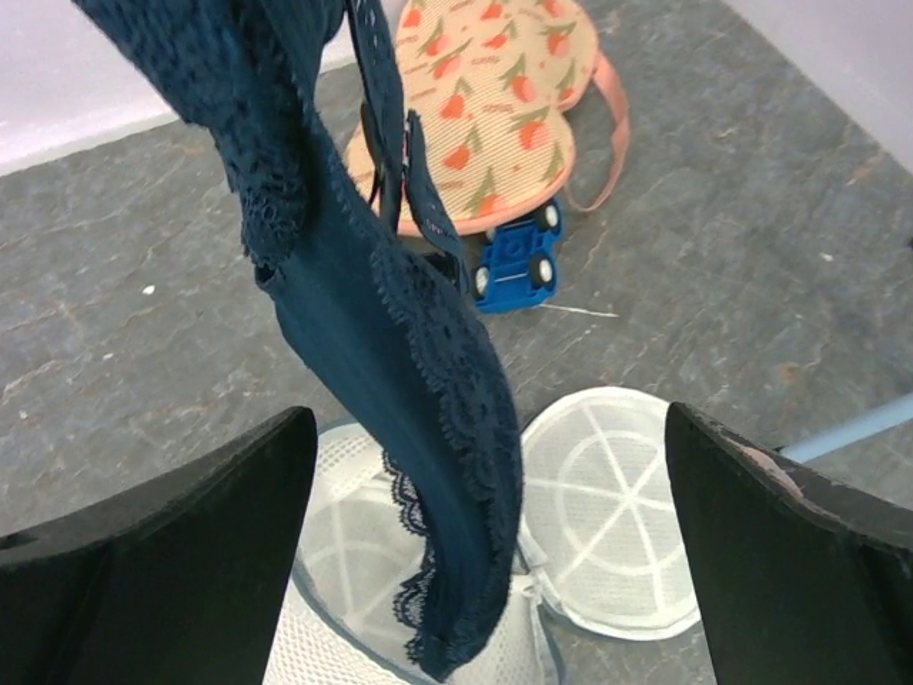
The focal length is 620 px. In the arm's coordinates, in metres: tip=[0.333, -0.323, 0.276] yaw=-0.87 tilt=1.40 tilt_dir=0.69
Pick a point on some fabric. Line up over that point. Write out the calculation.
Fabric: at (501, 57)
Where the gripper would land: (452, 583)
Error right in the image ≈ 0.025 m
Error up in the image ≈ 0.374 m
Image right, in the arm's axes = (cos(yaw), sin(yaw)) = (cos(-0.87), sin(-0.87)) = (0.645, -0.764)
Image up, in the arm's axes = (-sin(yaw), cos(yaw)) = (0.764, 0.645)
Move = error right * image right + error up * image up = 0.025 * (0.645, -0.764) + 0.374 * (0.764, 0.645) = (0.302, 0.222) m
New position = tip + move = (0.333, -0.323) + (0.302, 0.222) = (0.635, -0.101) m
Length of the move = sqrt(0.302^2 + 0.222^2) = 0.375 m
Lined up already (within 0.02 m)? 0.375 >= 0.02, so no
